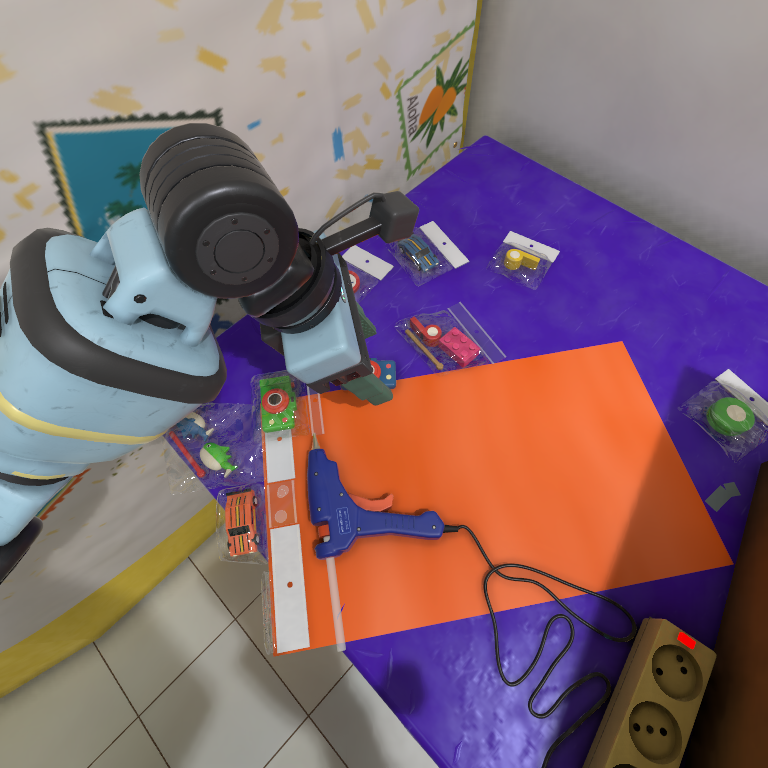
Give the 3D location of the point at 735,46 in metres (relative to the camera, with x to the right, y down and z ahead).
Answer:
(0.352, -0.338, 0.445)

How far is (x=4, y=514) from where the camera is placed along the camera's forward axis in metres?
0.279

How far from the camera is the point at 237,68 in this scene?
403 mm

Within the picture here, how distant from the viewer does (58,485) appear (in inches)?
11.87

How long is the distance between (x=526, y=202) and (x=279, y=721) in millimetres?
1027

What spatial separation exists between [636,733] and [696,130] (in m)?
0.609

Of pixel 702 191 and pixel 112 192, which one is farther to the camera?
pixel 702 191

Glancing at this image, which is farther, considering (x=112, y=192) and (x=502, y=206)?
(x=502, y=206)

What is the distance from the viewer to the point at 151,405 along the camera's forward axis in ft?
0.829

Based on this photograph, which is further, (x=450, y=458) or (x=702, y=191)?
(x=702, y=191)

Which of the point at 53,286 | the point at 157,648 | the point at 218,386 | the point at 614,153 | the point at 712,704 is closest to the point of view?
the point at 53,286

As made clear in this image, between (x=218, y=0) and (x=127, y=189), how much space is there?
0.559 ft

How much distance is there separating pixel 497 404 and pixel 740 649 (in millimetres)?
276

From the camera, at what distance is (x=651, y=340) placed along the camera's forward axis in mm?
512

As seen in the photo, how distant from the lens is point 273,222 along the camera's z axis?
0.741 ft

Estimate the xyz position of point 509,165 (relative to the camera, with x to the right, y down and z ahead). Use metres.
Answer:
(0.185, -0.322, 0.655)

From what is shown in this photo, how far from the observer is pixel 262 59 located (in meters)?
0.414

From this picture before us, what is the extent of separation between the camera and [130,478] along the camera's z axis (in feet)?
2.170

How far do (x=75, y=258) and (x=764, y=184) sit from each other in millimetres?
671

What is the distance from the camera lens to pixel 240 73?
40.8cm

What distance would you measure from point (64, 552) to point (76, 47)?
0.651m

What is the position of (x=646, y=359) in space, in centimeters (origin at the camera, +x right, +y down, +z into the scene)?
(29.6, -2.8, 50.1)

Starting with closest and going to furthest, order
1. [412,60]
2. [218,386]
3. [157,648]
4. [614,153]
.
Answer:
[218,386] → [412,60] → [614,153] → [157,648]
